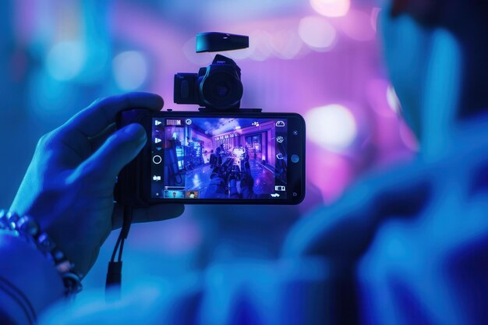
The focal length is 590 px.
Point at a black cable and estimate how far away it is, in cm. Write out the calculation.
Location: (120, 248)
Endpoints: (111, 296), (129, 206)
Size in pixels = √((129 - 111)² + (296 - 206)²) = 92 px
True size ≈ 7.9 cm
Depth = focal length × true size / size in pixels = 590 × 7.9 / 92 = 50.7 cm
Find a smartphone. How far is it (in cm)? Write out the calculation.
Location: (215, 159)
Endpoints: (122, 171), (304, 156)
Size in pixels = √((304 - 122)² + (171 - 156)²) = 183 px
True size ≈ 15.8 cm
Depth = focal length × true size / size in pixels = 590 × 15.8 / 183 = 50.9 cm
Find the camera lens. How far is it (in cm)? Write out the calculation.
Location: (221, 90)
Endpoints: (200, 88), (242, 91)
Size in pixels = √((242 - 200)² + (91 - 88)²) = 42 px
True size ≈ 3.6 cm
Depth = focal length × true size / size in pixels = 590 × 3.6 / 42 = 50.6 cm
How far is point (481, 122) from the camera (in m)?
0.570
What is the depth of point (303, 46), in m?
0.572
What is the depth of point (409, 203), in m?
0.571
